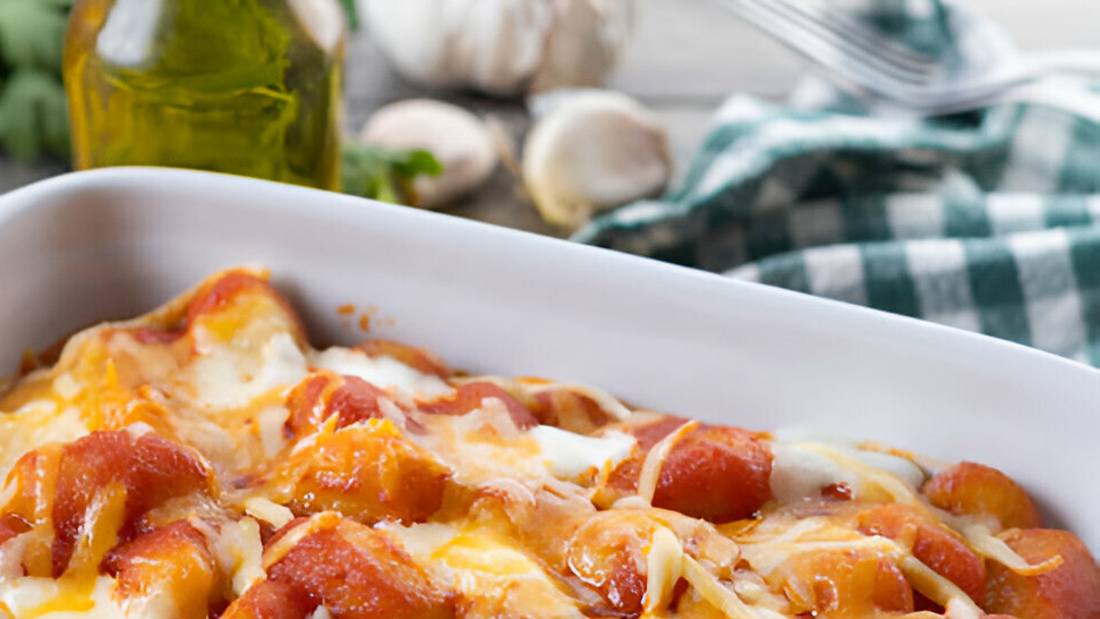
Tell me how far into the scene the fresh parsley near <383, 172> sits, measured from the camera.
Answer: around 513 millimeters
